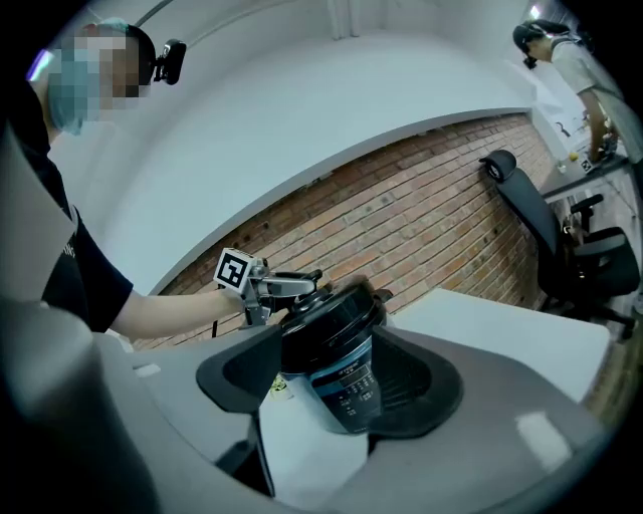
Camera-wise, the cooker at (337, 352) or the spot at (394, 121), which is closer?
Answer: The cooker at (337, 352).
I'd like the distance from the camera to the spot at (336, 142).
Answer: ~53.1 cm.
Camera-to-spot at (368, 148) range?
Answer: ~57.1 cm.
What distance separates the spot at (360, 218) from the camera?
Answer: ~63.2 cm.
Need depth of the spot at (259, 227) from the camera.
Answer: ~69.7 cm.
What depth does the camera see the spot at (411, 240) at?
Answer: ~59.2 cm.
